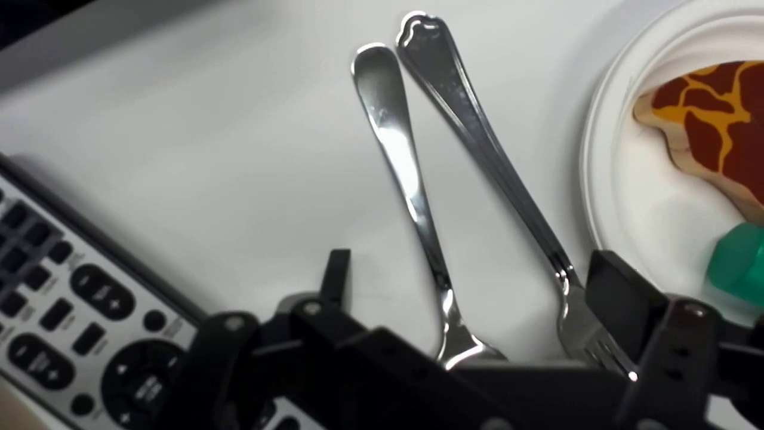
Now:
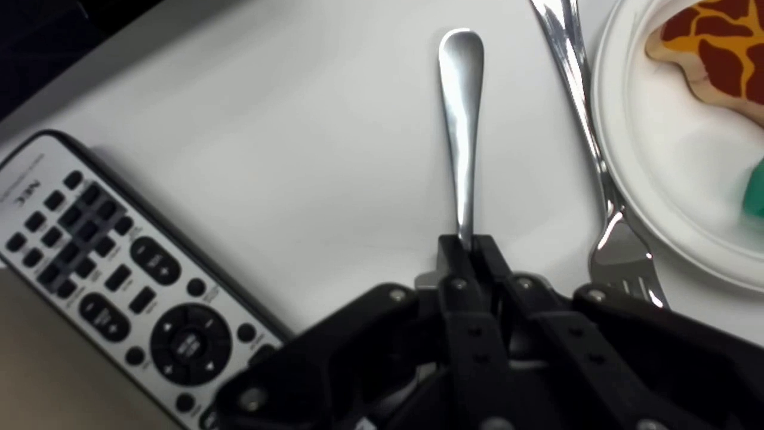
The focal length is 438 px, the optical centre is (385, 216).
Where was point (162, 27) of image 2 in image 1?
[118, 24]
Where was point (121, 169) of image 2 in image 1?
[57, 187]
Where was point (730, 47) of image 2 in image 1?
[713, 122]
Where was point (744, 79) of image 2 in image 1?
[722, 154]
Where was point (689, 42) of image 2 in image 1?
[676, 112]
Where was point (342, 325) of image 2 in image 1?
on the gripper
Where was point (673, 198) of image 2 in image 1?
[647, 264]
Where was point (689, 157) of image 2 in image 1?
[664, 224]
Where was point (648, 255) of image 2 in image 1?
hidden
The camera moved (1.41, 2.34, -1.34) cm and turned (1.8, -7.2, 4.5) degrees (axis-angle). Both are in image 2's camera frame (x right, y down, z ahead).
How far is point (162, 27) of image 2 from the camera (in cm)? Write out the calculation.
Match in image 1: (118, 24)
Lens distortion: small
Without the rotation = (118, 24) rotated by (-1.8, 7.2, -4.5) degrees = (179, 70)
Parallax in y = 70 − 27 = 43 px
Pixels from centre = 70 − 216 = -146 px
Depth = (focal length × move down − pixels from centre × move ahead) / parallax = (438 × 2.34 − (-146) × (-1.34)) / 43 = (1024.92 − 195.64) / 43 = 829.28 / 43 = 19.3 cm
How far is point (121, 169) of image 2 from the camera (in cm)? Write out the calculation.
Match in image 1: (57, 187)
Lens distortion: small
Without the rotation = (57, 187) rotated by (-1.8, 7.2, -4.5) degrees = (135, 224)
Parallax in y = 224 − 169 = 55 px
Pixels from centre = 224 − 216 = 8 px
Depth = (focal length × move down − pixels from centre × move ahead) / parallax = (438 × 2.34 − 8 × (-1.34)) / 55 = (1024.92 − (-10.72)) / 55 = 1035.64 / 55 = 18.8 cm
